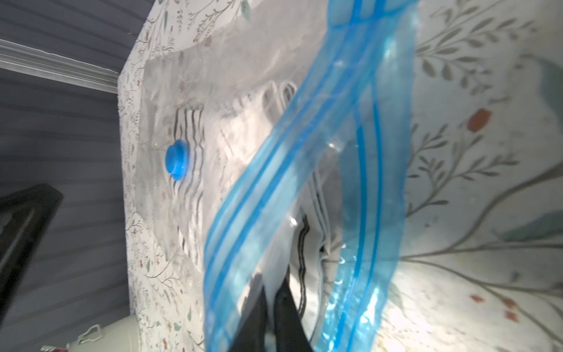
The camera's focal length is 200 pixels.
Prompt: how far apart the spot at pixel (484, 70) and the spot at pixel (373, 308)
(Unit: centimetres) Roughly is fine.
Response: 13 centimeters

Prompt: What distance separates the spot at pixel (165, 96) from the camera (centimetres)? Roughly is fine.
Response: 32 centimeters

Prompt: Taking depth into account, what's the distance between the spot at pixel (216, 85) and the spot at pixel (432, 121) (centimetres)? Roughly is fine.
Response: 20 centimeters

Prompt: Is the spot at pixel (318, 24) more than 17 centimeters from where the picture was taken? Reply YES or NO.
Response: NO

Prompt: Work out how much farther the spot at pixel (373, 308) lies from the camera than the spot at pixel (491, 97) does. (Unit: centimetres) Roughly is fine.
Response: 3 centimeters

